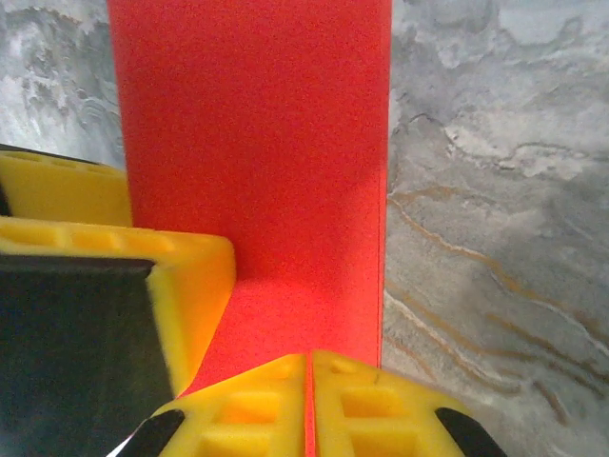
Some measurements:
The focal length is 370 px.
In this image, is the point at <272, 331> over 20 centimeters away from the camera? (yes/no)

no

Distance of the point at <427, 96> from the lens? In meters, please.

The depth is 0.077 meters.

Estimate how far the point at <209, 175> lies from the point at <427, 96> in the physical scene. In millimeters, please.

They're about 68 millimeters apart.

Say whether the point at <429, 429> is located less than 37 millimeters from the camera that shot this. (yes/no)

no

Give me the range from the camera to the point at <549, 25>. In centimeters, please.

It's roughly 6.1 centimeters from the lens.

